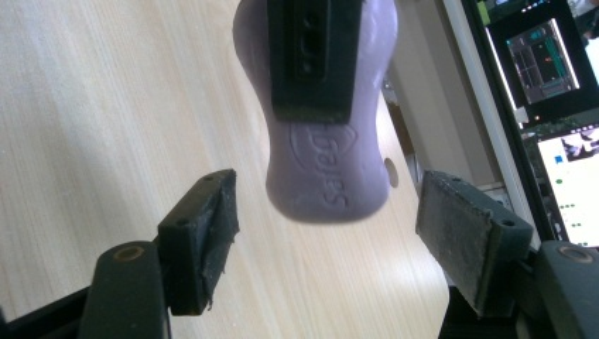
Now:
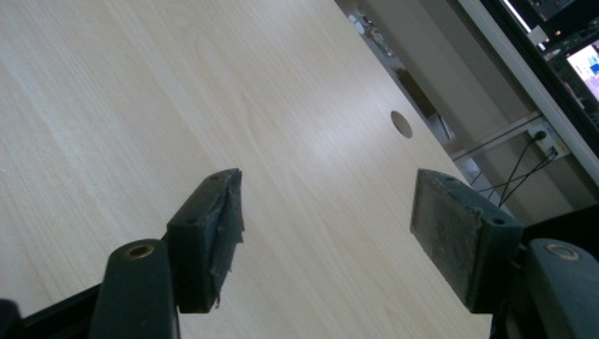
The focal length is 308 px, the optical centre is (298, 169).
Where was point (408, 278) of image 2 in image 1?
[363, 325]
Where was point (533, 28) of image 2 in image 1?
[518, 108]
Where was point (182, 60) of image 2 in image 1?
[209, 61]
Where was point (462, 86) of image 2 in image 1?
[444, 139]
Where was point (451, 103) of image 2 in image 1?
[430, 151]
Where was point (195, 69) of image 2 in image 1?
[218, 74]
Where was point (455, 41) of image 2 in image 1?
[450, 96]
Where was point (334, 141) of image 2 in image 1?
hidden
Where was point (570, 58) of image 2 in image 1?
[540, 143]
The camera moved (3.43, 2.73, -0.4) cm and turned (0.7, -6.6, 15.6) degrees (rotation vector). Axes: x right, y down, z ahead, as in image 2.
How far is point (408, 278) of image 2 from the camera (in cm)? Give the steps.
Same point in image 1: (363, 325)
Lens distortion: small
Without the rotation = (363, 325) rotated by (-0.7, 6.6, -15.6) degrees = (444, 307)
Shift in x = 444 - 408 = 36 px
Pixels from centre = 444 - 298 = 146 px
Depth = (focal length * move right - pixels from centre * move ahead) / shift = (308 * 3.43 - 146 * (-0.4)) / 36 = (1056.44 - (-58.4)) / 36 = 1114.84 / 36 = 31.0 cm
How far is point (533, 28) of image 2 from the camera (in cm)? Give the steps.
Same point in image 1: (518, 108)
Lens distortion: small
Without the rotation = (518, 108) rotated by (-0.7, 6.6, -15.6) degrees = (548, 39)
Shift in x = 548 - 533 = 15 px
Pixels from centre = 548 - 298 = 250 px
Depth = (focal length * move right - pixels from centre * move ahead) / shift = (308 * 3.43 - 250 * (-0.4)) / 15 = (1056.44 - (-100)) / 15 = 1156.44 / 15 = 77.1 cm
